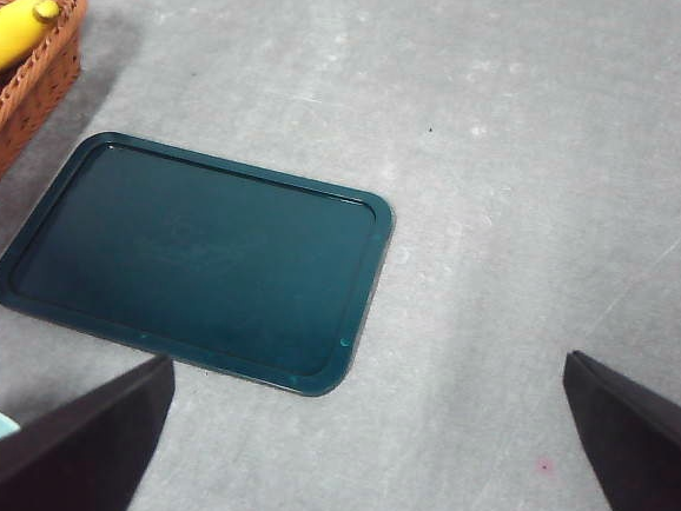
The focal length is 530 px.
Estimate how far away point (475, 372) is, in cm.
35.9
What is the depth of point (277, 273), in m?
0.391
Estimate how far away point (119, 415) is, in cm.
10.0
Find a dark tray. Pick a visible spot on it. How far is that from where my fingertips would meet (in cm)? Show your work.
Where the fingertips would meet: at (372, 369), depth ≈ 12.3 cm
Dark tray: at (219, 264), depth ≈ 39.5 cm
Ahead = object depth - fingertip depth = 39.5 - 12.3 = 27.2 cm
Right of the fingertips ≈ -11.2 cm
Down from the fingertips ≈ -1.3 cm
Total distance = √(ahead² + right² + down²) = √(27.2² + (-11.2)² + (-1.3)²) = 29.4 cm
